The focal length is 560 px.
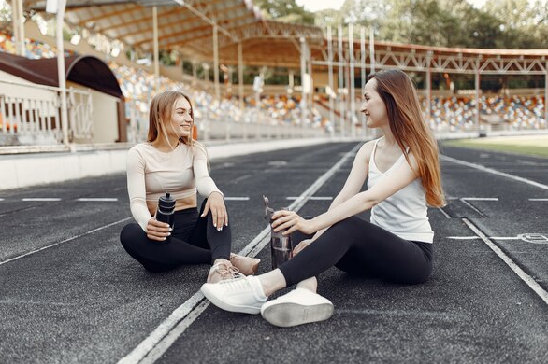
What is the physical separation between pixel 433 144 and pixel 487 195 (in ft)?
19.2

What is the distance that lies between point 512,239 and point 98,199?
6.20 m

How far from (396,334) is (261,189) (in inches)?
301

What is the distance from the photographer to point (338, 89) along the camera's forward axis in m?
75.9

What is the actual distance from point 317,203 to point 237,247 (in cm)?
316

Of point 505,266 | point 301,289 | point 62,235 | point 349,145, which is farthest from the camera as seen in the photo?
point 349,145

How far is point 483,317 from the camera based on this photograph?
297cm

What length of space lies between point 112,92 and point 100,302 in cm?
1643

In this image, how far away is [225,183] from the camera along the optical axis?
11418mm

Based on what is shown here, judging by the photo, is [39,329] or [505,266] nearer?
[39,329]

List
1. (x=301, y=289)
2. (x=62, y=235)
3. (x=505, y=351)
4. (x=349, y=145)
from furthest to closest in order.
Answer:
(x=349, y=145) > (x=62, y=235) > (x=301, y=289) > (x=505, y=351)

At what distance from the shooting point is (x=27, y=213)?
23.9ft

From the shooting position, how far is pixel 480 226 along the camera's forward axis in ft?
19.7

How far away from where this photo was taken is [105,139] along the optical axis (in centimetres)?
1722

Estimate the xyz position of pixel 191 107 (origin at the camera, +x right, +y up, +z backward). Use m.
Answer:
(-0.59, 0.53, -3.97)

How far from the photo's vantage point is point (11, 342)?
8.72ft

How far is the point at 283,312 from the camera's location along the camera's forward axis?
2.78 meters

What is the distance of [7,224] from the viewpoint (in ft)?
21.0

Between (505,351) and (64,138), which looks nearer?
(505,351)

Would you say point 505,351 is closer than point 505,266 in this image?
Yes

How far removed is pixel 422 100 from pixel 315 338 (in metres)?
76.5

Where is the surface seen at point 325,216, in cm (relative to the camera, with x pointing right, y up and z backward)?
(31, -20, -331)

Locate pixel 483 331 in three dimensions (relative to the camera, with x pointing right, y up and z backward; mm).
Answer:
(1031, -737, -2756)
